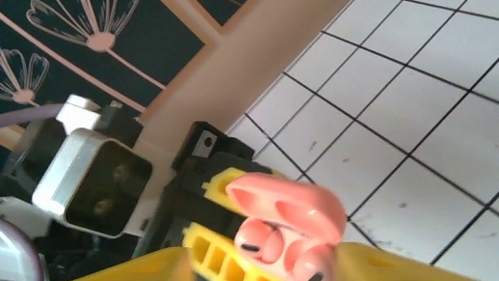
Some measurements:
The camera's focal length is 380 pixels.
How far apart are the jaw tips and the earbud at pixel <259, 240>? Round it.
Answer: 7 cm
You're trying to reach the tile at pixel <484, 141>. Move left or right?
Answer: Right
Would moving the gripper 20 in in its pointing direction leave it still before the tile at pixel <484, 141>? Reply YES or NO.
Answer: NO
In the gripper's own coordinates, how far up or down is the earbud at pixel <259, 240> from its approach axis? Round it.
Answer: 4 cm down
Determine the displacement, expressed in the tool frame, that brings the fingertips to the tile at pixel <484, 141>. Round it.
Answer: 23 cm right, 12 cm down, 27 cm forward
